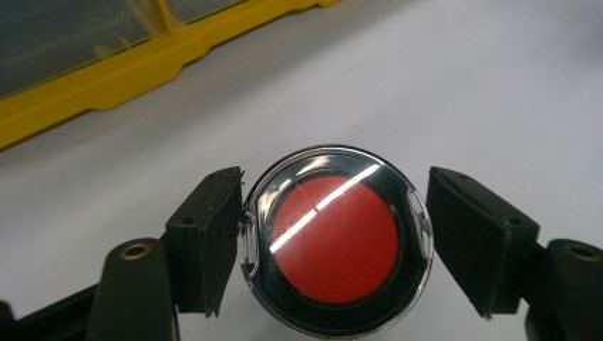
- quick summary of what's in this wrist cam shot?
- Two black gripper fingers are on either side of a round clear-lidded case with a red disc inside, on a white surface with part of a yellow-framed object behind it.
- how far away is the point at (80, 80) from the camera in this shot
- 18 cm
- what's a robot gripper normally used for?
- It's used to grasp, hold and move objects.
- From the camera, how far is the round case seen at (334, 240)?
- 8 cm
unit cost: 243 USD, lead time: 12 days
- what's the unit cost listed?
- The unit cost is 243 USD.
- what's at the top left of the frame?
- part of a yellow-framed object with clear panels
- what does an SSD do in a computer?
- It stores data on flash memory and keeps it when the power is off.
